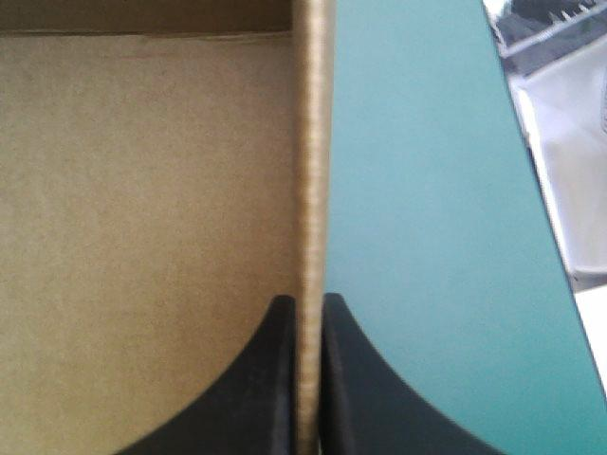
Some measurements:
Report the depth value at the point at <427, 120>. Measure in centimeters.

around 28.1 centimeters

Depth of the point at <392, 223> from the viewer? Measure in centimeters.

around 27.0 centimeters

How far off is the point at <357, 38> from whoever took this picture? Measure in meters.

around 0.289 meters

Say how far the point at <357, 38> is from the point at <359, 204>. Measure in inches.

around 4.1 inches

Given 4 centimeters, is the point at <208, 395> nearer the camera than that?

no

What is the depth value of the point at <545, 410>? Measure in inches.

around 10.0 inches

